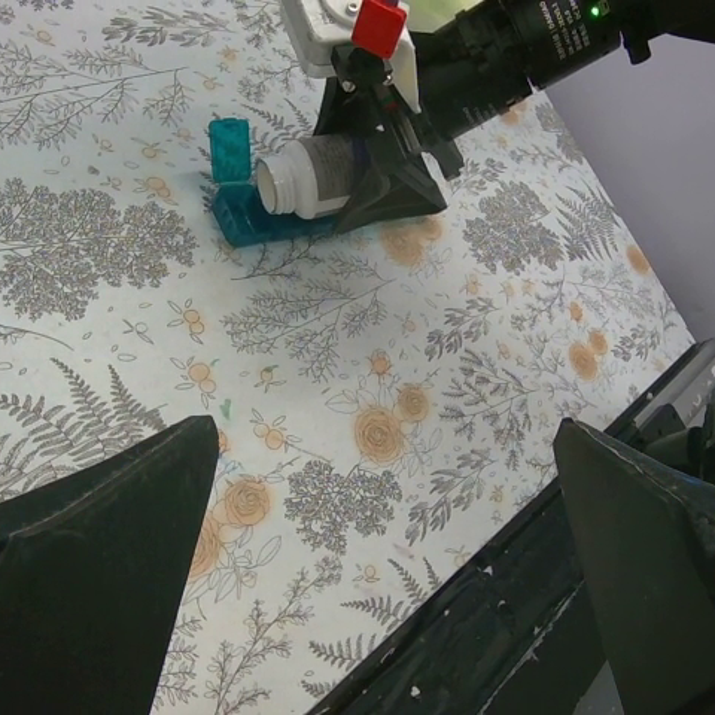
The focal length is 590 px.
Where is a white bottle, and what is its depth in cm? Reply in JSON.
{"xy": [309, 179], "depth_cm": 36.2}
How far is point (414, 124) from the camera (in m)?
0.30
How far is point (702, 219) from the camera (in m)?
0.70
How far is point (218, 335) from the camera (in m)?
0.36
